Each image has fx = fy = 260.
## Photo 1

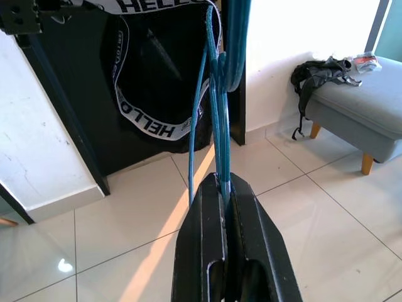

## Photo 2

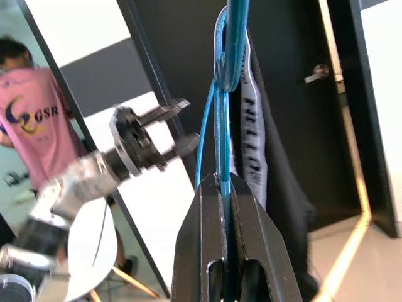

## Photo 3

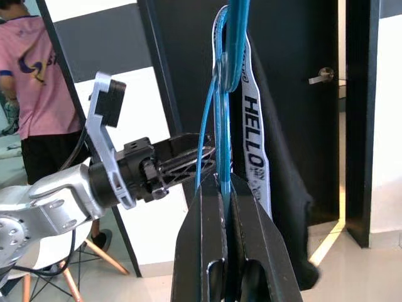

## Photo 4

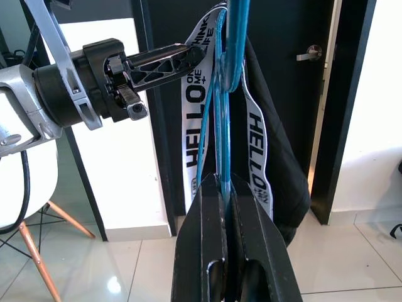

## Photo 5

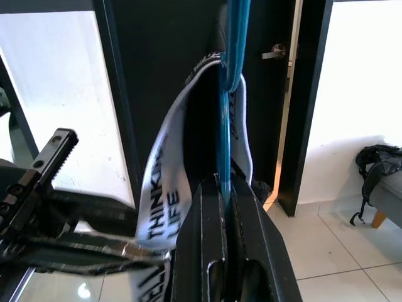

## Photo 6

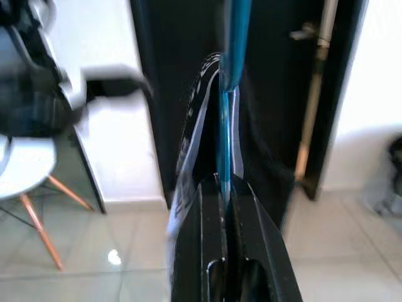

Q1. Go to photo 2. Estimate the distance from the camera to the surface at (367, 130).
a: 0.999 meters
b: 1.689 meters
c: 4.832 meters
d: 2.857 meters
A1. a

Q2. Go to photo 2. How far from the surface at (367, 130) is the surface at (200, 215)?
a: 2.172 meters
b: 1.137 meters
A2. b

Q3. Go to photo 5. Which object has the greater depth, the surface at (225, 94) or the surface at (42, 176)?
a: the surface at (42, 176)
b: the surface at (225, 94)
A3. a

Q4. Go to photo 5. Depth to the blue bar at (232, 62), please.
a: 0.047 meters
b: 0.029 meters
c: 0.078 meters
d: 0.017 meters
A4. c

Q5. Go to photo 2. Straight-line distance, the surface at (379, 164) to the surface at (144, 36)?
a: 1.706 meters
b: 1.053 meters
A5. b

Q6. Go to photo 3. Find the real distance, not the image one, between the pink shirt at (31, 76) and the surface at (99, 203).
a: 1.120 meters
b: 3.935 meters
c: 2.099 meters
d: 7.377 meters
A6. a

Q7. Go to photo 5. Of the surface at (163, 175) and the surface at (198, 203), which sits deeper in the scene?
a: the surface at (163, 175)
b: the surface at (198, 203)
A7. a

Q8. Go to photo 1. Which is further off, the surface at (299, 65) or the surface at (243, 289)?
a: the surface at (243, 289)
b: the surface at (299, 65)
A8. b

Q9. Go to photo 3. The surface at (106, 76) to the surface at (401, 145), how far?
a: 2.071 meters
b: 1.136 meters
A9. b

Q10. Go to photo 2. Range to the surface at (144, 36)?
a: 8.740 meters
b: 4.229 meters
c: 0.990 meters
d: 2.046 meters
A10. c

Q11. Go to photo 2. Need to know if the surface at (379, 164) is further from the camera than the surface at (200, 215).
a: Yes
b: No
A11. a

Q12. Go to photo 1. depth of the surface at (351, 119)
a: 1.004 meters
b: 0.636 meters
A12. a

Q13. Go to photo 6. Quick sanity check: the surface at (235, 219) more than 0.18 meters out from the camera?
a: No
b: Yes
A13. a

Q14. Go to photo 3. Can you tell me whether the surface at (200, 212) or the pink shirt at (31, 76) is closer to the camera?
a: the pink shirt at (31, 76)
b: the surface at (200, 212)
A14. b

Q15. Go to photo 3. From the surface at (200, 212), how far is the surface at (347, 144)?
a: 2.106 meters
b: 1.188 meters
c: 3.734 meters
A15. b

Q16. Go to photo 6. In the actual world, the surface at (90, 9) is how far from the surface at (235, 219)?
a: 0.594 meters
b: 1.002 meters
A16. b

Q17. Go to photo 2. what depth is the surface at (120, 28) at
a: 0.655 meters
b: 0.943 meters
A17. b

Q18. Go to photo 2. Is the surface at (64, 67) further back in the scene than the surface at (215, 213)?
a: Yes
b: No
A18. a

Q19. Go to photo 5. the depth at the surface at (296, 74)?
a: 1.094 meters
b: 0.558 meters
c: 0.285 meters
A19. a

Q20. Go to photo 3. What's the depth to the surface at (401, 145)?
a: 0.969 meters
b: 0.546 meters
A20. a

